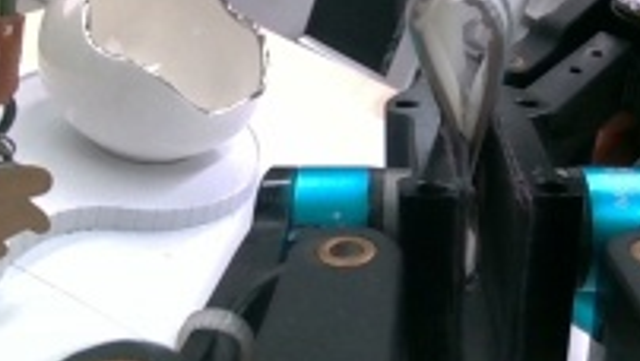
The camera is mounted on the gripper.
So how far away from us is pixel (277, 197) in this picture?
Its depth is about 8.8 cm.

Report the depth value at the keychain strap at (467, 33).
Estimated at 8.9 cm.

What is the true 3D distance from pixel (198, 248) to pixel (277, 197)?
That's roughly 32.5 cm.

